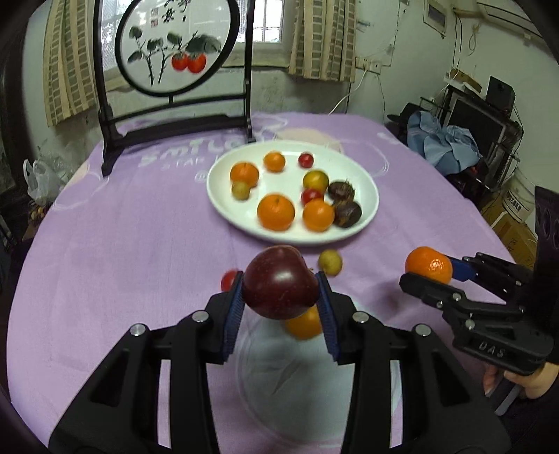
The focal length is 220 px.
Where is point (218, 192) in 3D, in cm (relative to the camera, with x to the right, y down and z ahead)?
(-8.6, -4.1, 29.2)

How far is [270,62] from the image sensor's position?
84.5cm

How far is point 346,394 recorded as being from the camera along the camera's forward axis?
13.8cm

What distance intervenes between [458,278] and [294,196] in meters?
0.249

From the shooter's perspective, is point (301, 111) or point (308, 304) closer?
point (308, 304)

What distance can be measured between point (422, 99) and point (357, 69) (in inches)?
21.14

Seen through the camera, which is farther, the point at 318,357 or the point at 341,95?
the point at 341,95

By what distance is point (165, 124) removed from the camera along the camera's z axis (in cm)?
40.4

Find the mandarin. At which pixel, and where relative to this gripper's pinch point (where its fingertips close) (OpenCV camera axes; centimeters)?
[429,264], offset (11.4, -0.2, 0.2)

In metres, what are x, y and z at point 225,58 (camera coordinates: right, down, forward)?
(-0.102, -0.307, 0.310)

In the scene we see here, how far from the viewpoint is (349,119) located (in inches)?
23.11

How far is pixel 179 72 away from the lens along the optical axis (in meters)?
0.325

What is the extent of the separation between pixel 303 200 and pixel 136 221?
0.243m

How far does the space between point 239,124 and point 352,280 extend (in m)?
0.400

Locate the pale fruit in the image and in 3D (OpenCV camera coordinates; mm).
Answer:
(329, 262), at (54, 44, 224)

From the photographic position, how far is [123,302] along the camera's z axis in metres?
0.178

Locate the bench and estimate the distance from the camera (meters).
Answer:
(122,251), 0.223 meters

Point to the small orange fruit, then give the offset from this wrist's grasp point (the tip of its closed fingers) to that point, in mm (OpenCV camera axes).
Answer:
(303,323), offset (20, 50, 33)

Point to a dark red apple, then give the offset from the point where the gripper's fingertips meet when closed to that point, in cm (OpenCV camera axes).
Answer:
(280, 282), offset (0.1, -0.8, -3.8)

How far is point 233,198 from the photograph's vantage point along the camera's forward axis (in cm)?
30.6

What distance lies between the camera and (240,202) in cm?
30.3

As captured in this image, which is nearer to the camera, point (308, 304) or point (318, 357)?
point (308, 304)
